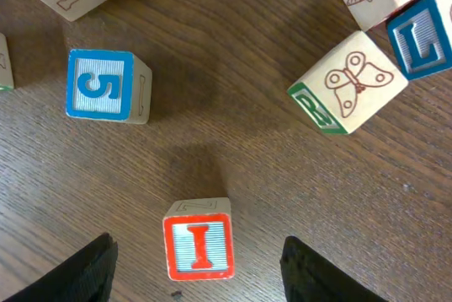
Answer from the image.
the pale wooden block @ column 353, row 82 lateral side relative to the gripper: right
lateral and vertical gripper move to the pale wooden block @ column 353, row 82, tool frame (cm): 6.3 to the right, then 5.0 up
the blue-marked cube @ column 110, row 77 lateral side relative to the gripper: left
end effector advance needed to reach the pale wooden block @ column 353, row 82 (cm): 3.9
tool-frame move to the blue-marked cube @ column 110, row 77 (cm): 3.8 to the left, then 5.1 up, then 4.8 forward
